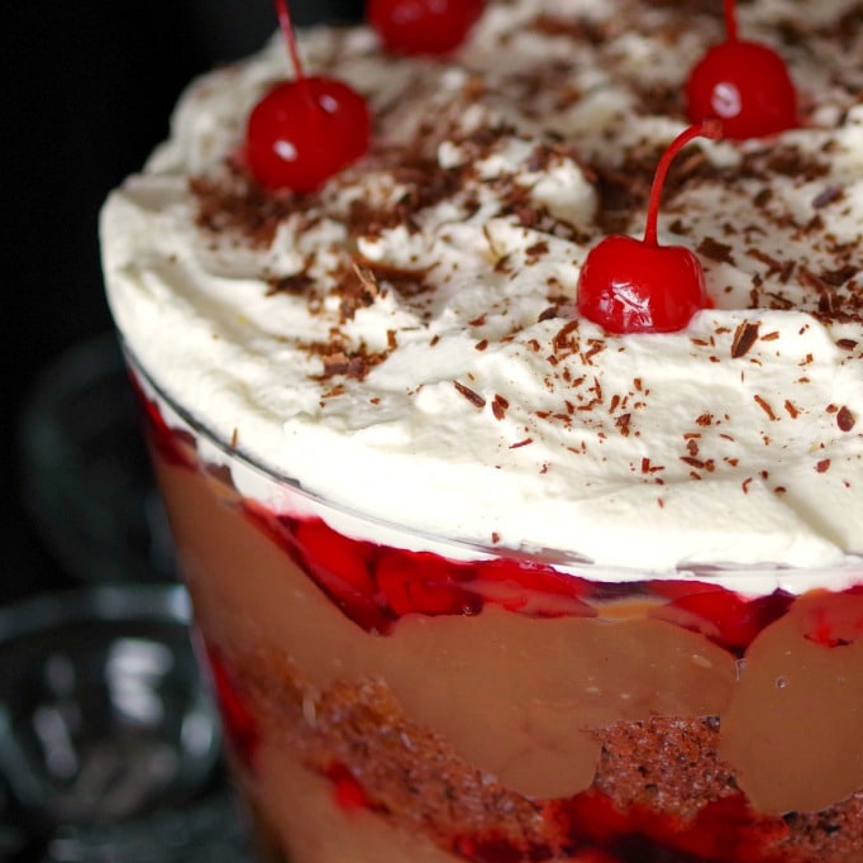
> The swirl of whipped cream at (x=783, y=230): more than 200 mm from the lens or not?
Yes
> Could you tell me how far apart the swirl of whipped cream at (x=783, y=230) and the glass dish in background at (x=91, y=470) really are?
About 277 mm
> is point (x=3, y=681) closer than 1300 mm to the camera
Yes
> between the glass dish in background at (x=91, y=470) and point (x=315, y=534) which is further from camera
The glass dish in background at (x=91, y=470)
